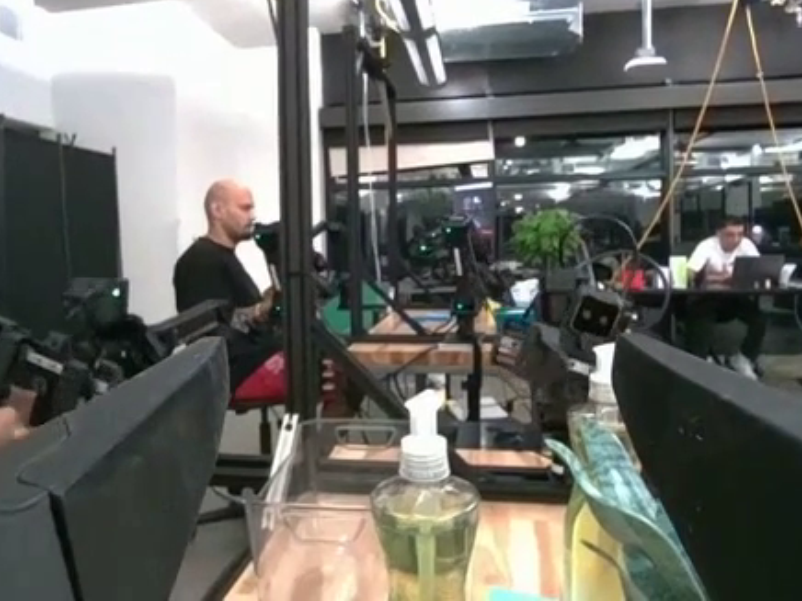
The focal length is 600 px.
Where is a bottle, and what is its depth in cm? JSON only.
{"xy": [425, 502], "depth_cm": 33.2}
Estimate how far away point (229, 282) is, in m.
2.129
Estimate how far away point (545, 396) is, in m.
0.582
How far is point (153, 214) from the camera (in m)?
3.732
